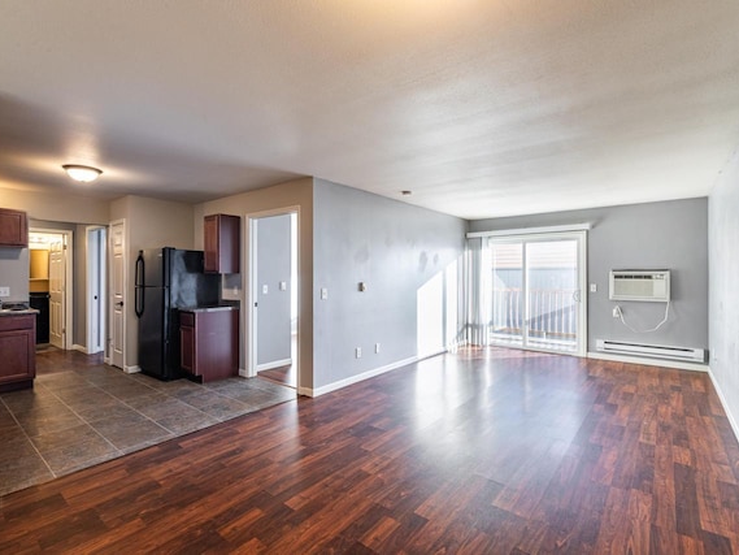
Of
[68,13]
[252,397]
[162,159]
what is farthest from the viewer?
[252,397]

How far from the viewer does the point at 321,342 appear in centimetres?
430

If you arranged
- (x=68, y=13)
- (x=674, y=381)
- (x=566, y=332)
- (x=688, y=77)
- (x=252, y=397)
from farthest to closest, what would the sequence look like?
(x=566, y=332)
(x=674, y=381)
(x=252, y=397)
(x=688, y=77)
(x=68, y=13)

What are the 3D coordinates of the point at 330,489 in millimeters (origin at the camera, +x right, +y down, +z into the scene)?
(-248, 1329, 2419)

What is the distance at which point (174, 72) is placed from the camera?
2.01m

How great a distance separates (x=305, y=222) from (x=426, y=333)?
301cm

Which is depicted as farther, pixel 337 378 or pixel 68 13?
pixel 337 378

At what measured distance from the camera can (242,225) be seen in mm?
4990

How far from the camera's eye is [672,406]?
13.3 ft

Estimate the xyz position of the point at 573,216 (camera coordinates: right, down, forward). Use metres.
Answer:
(3.30, -0.99, 6.44)

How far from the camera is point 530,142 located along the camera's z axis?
3.18 metres

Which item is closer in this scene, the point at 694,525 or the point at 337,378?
the point at 694,525

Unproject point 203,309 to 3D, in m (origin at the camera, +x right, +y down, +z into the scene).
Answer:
(-2.06, 0.40, 4.70)

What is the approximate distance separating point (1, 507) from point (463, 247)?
22.2ft

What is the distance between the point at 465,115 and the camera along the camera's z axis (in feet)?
8.60

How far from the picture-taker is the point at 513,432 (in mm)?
3353

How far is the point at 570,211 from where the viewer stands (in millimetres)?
6473

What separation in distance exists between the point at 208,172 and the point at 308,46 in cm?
259

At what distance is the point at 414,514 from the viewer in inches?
86.3

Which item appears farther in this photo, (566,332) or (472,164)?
(566,332)

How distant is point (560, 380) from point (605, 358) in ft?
5.67

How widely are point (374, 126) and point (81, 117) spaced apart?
2.03m

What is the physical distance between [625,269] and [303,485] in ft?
18.8
